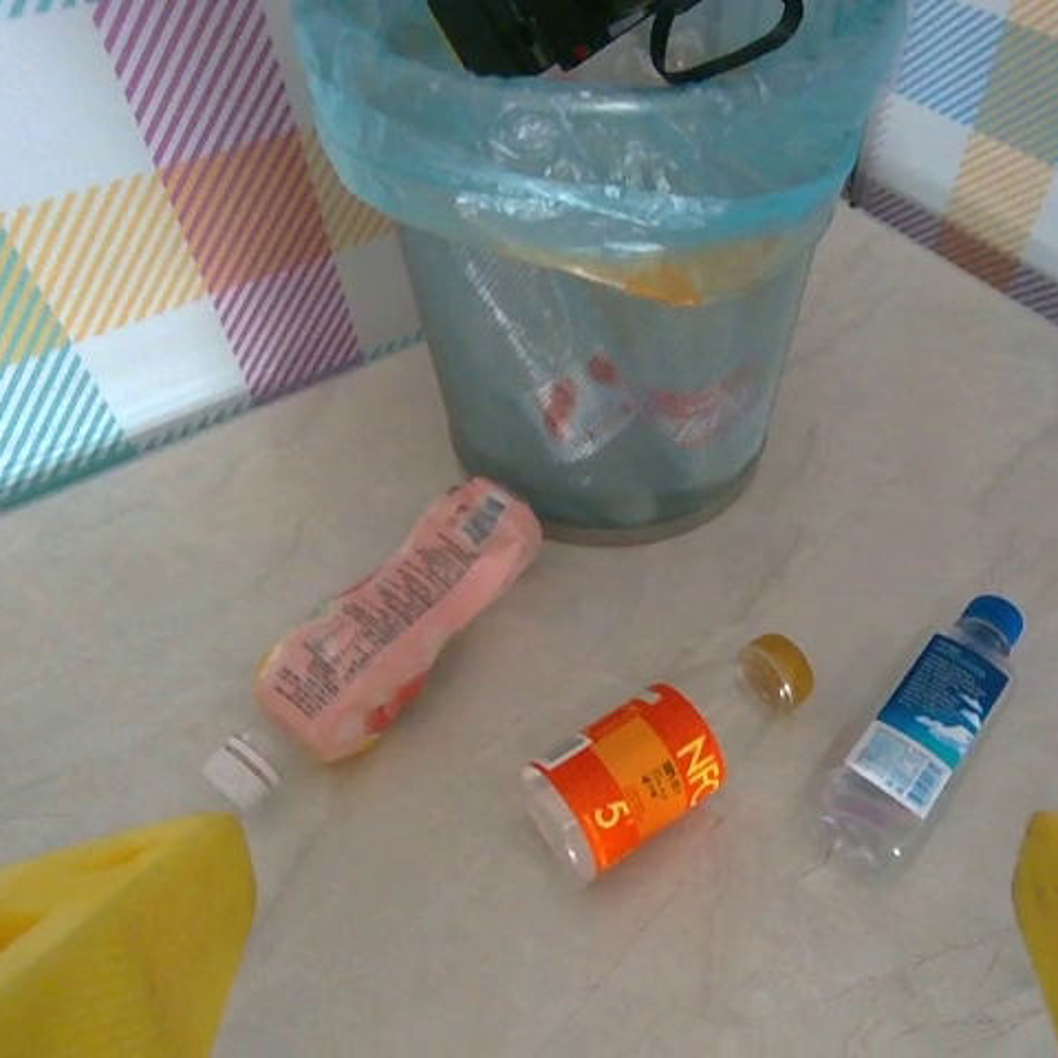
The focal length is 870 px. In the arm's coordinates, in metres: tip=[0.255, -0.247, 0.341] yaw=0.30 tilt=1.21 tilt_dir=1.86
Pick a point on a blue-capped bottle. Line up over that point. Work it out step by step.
Blue-capped bottle: at (900, 770)
Where the gripper would land: below the image
Error right in the image ≈ 0.128 m
Error up in the image ≈ 0.148 m
Image right, in the arm's axes = (cos(yaw), sin(yaw)) = (cos(0.30), sin(0.30)) = (0.955, 0.296)
Image up, in the arm's axes = (-sin(yaw), cos(yaw)) = (-0.296, 0.955)
Move = error right × image right + error up × image up = 0.128 × (0.955, 0.296) + 0.148 × (-0.296, 0.955) = (0.078, 0.179) m
New position = tip + move = (0.255, -0.247) + (0.078, 0.179) = (0.333, -0.068) m
Length of the move = √(0.078² + 0.179²) = 0.195 m
Already lined up (within 0.02 m)? 0.195 ≥ 0.02, so no
